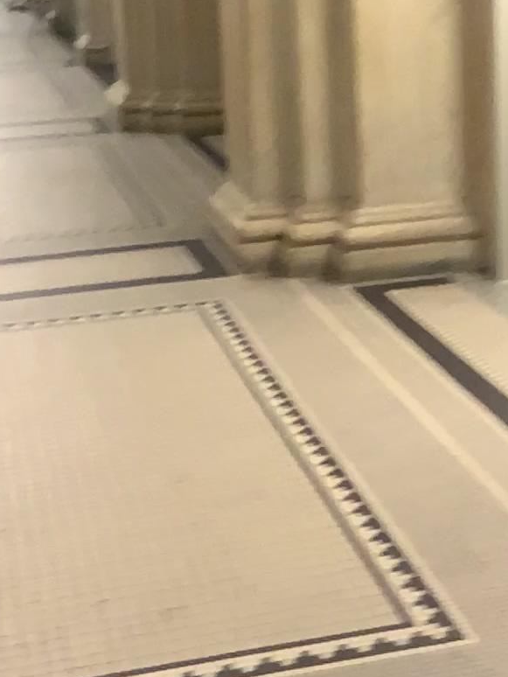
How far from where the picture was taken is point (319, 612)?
3.07 m

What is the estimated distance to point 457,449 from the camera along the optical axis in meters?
3.86

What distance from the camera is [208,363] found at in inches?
183

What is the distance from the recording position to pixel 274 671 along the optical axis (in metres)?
2.85

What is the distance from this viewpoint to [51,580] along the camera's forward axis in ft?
10.7

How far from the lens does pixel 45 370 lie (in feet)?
15.3

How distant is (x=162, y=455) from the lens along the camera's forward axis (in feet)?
12.9
